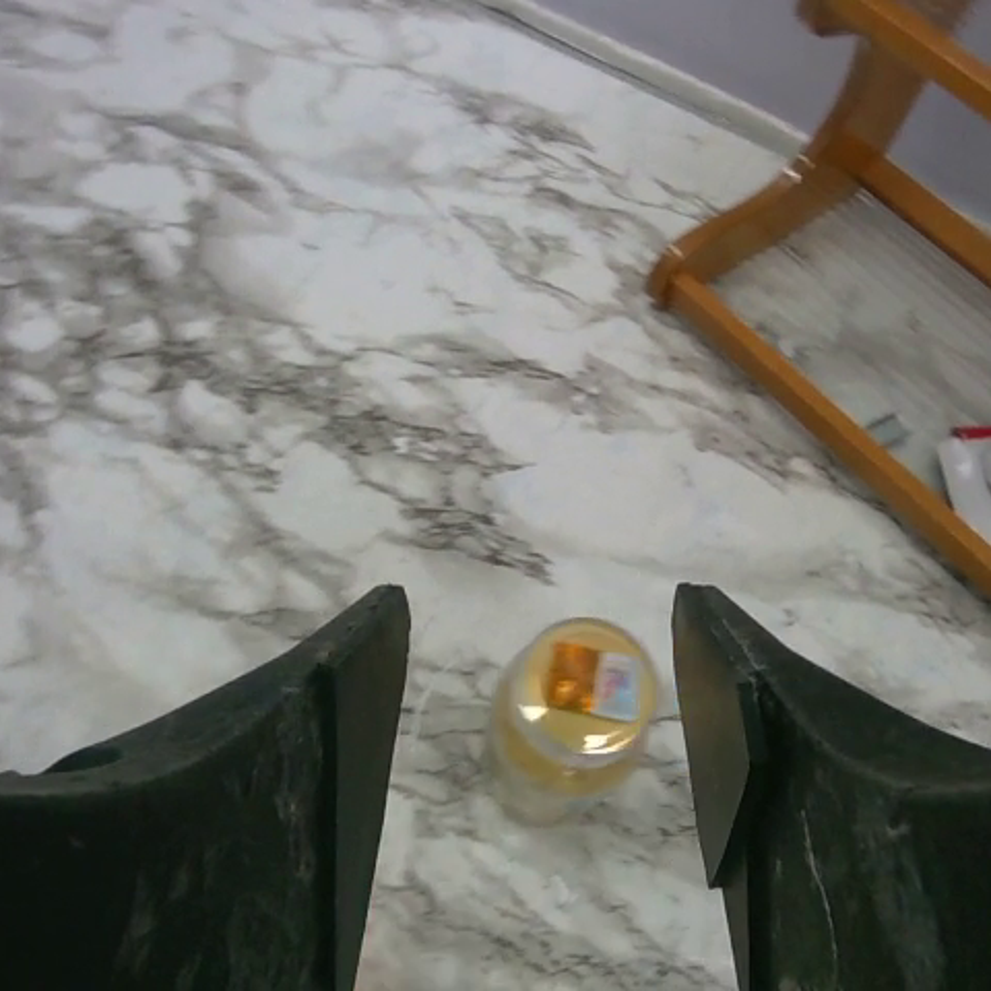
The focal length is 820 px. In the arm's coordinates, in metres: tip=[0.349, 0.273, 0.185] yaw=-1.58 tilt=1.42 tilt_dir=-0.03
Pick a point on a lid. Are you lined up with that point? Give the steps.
Lid: at (585, 680)
Spot straight below the gripper: (507, 732)
Offset right in the image: about 0.020 m
Offset up in the image: about 0.010 m
Image right, in the arm's axes = (cos(yaw), sin(yaw)) = (cos(-1.58), sin(-1.58)) = (-0.009, -1.000)
Image up, in the arm's axes = (-sin(yaw), cos(yaw)) = (1.000, -0.009)
Move = offset right * image right + offset up * image up = 0.020 * (-0.009, -1.000) + 0.010 * (1.000, -0.009) = (0.010, -0.020) m
Goal = tip + move = (0.349, 0.273) + (0.010, -0.020) = (0.359, 0.253) m
Length of the move = sqrt(0.010^2 + (-0.020)^2) = 0.022 m
Lined up (within 0.02 m)? 0.022 >= 0.02, so no
